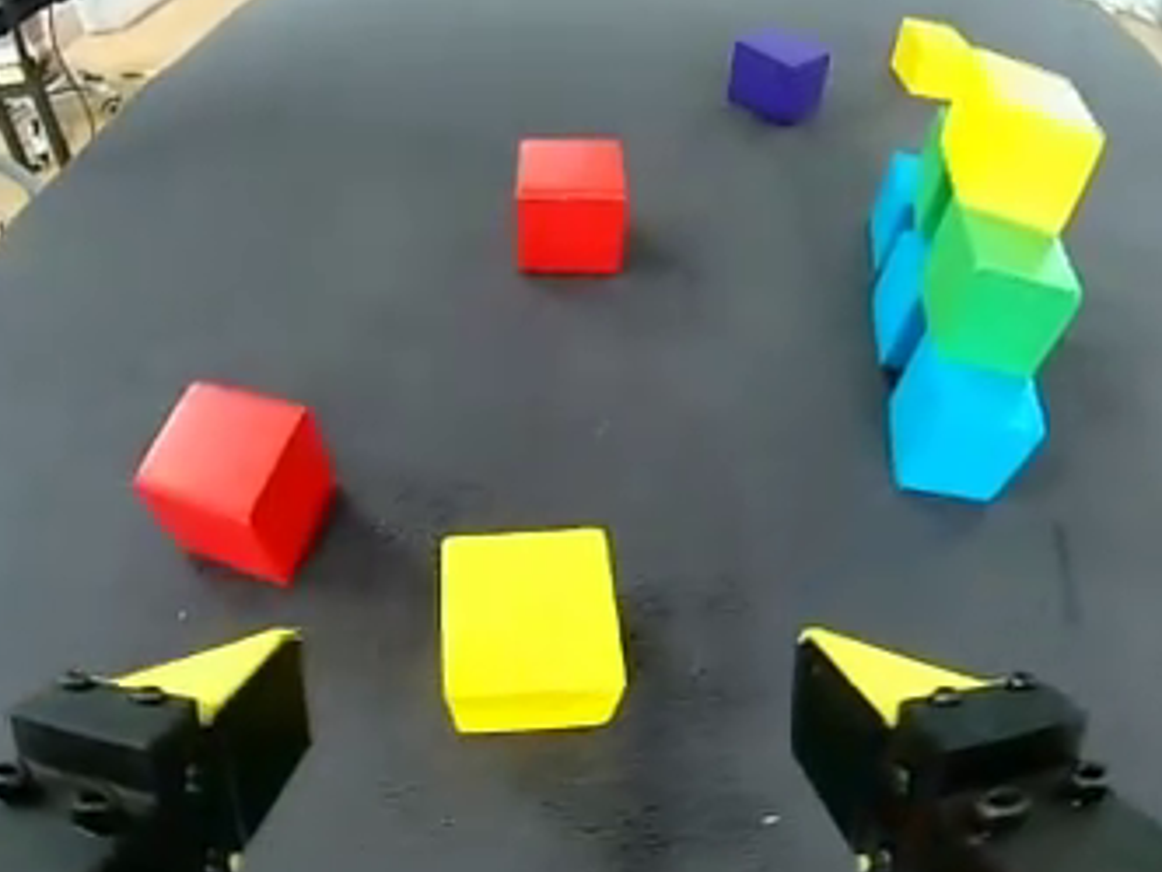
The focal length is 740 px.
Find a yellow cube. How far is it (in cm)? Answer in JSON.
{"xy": [533, 632], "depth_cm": 11.9}
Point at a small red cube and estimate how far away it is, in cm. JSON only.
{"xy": [239, 485], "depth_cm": 13.4}
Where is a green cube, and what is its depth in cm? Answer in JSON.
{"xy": [999, 281], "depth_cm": 14.2}
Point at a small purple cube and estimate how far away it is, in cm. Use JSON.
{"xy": [775, 64], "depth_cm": 26.9}
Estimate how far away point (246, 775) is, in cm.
8.1
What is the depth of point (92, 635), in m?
0.139
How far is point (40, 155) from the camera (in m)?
1.454
